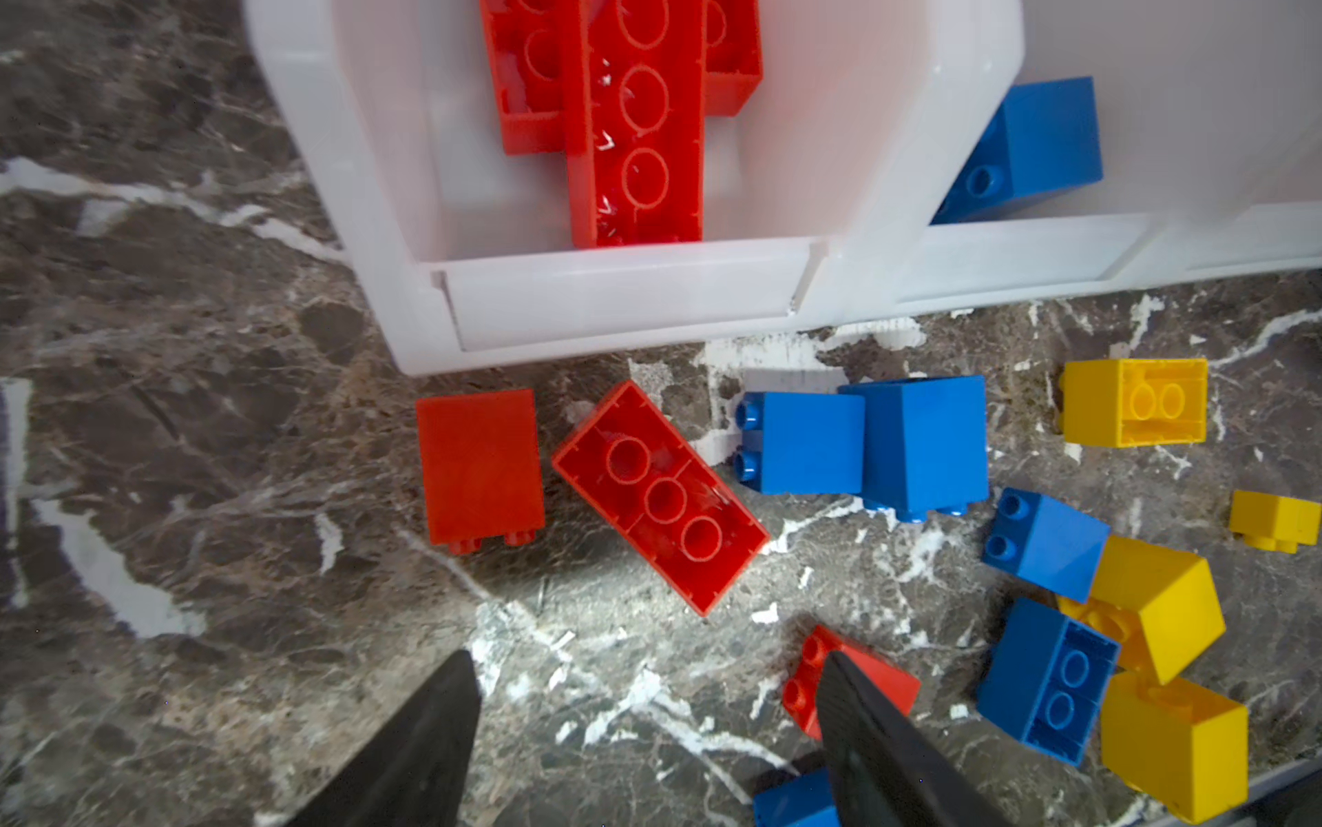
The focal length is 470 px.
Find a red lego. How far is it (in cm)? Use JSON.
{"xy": [626, 460], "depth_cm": 13.8}
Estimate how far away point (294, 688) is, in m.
0.136
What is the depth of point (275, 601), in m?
0.135
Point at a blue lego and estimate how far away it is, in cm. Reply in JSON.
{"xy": [1053, 661], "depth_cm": 17.9}
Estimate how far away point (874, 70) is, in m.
0.099
